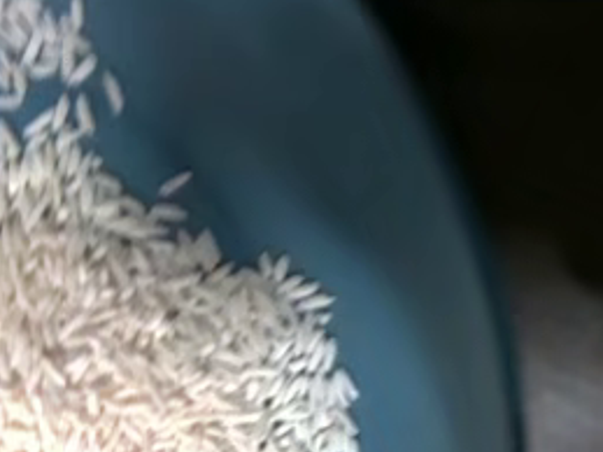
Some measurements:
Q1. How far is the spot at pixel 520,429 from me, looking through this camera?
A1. Close to 12.3 cm.

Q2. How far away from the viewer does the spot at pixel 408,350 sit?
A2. I'd say 12.9 cm.

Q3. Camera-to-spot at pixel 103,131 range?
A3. About 14.4 cm from the camera.

